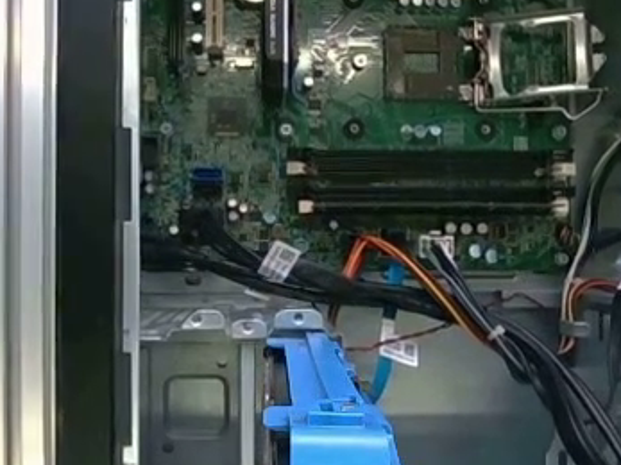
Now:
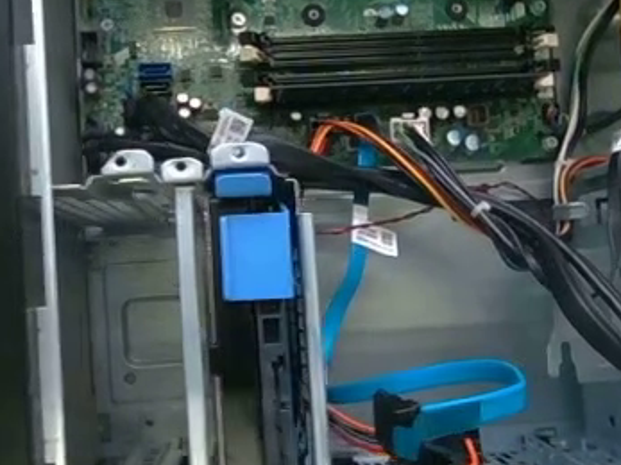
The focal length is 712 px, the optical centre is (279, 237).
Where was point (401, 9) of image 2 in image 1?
[435, 129]
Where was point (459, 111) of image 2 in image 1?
[481, 228]
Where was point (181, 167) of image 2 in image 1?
[248, 326]
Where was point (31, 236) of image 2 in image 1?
[121, 388]
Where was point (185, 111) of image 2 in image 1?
[233, 215]
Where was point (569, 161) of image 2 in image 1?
[578, 281]
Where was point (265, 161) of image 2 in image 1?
[319, 324]
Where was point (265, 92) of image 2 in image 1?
[308, 205]
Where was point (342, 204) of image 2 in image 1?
[372, 321]
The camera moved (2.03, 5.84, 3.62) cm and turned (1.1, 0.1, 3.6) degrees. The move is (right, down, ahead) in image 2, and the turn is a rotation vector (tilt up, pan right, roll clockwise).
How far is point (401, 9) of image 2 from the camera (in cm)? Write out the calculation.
Match in image 1: (435, 129)
Lens distortion: small
With the camera's turn undone = (435, 129) rotated by (-1.1, -0.1, -3.6) degrees = (427, 133)
Disparity in y = 133 - 9 = 124 px
Pixels from centre = 133 - 237 = -104 px
Depth = (focal length × move down - pixels from centre × move ahead) / disparity = (712 × 5.84 - (-104) × 3.62) / 124 = (4158.08 - (-376.48)) / 124 = 4534.56 / 124 = 36.6 cm
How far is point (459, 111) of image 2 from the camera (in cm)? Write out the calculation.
Match in image 1: (481, 228)
Lens distortion: small
With the camera's turn undone = (481, 228) rotated by (-1.1, -0.1, -3.6) degrees = (479, 229)
Disparity in y = 229 - 111 = 118 px
Pixels from centre = 229 - 237 = -8 px
Depth = (focal length × move down - pixels from centre × move ahead) / disparity = (712 × 5.84 - (-8) × 3.62) / 118 = (4158.08 - (-28.96)) / 118 = 4187.04 / 118 = 35.5 cm
